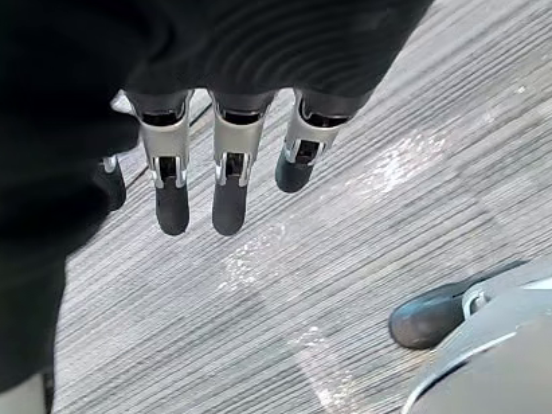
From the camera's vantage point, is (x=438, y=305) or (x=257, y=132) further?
(x=438, y=305)

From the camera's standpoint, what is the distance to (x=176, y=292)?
615 millimetres

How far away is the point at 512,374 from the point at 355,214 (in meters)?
0.391

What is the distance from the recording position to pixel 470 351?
0.201m

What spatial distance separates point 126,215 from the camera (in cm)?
65.3

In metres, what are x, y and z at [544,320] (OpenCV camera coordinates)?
(0.112, 0.049, 0.191)

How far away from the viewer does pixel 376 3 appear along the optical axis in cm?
6.9

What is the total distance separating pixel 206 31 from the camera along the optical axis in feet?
0.201

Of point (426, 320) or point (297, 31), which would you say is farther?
point (426, 320)

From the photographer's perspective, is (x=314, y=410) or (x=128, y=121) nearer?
(x=128, y=121)

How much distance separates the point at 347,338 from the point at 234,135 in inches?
18.57

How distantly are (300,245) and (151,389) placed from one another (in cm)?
33.3

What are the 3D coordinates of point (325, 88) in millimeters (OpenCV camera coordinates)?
(10, -26, 94)

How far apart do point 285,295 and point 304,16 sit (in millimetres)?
532

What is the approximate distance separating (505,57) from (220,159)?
523mm

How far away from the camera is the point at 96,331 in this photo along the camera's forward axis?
25.37 inches

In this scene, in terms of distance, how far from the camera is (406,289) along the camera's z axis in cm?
54.4

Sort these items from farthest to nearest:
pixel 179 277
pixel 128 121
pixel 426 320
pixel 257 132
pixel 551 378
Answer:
pixel 179 277 > pixel 426 320 > pixel 551 378 > pixel 257 132 > pixel 128 121

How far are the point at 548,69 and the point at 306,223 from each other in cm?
32.7

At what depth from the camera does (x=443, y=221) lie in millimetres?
543

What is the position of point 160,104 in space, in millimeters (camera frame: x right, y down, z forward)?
(-30, -27, 105)

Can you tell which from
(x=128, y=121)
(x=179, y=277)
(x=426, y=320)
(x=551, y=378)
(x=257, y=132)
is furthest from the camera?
(x=179, y=277)

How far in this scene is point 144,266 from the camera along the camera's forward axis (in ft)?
2.078
